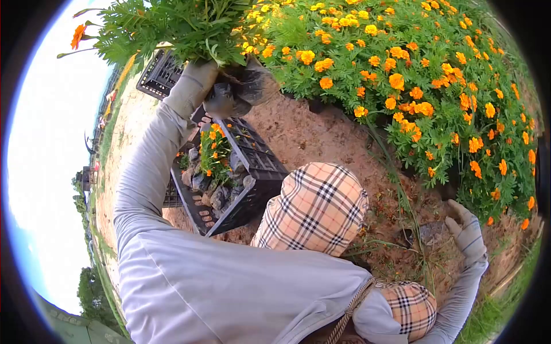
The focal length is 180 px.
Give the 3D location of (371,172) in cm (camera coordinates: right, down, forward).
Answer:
(33.6, -1.4, 58.2)

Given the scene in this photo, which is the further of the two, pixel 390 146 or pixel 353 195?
pixel 390 146

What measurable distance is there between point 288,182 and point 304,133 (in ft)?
1.394

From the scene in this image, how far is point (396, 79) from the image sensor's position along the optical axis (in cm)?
29.7

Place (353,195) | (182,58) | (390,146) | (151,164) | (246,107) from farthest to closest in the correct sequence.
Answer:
1. (390,146)
2. (246,107)
3. (353,195)
4. (151,164)
5. (182,58)

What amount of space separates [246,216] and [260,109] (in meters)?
0.524

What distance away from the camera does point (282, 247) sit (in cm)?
33.5

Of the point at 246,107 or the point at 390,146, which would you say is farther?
the point at 390,146

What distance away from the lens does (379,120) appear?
455 mm

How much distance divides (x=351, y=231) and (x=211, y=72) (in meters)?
0.345

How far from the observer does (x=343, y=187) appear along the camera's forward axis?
0.855ft

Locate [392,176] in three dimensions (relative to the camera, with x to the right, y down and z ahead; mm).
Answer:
(406, -3, 538)

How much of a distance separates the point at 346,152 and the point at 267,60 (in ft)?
1.484

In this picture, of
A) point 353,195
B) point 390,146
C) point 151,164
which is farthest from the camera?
point 390,146

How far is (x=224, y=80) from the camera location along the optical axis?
22.8 cm

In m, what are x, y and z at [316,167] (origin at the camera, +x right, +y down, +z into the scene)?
(0.064, -0.016, 0.293)

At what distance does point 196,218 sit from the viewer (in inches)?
26.15

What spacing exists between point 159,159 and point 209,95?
0.124 m

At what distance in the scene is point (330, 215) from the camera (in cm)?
26.4

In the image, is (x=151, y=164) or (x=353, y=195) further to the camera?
(x=353, y=195)

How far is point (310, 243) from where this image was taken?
11.55 inches

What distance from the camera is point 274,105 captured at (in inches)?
31.72

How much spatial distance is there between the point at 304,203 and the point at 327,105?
0.532 metres
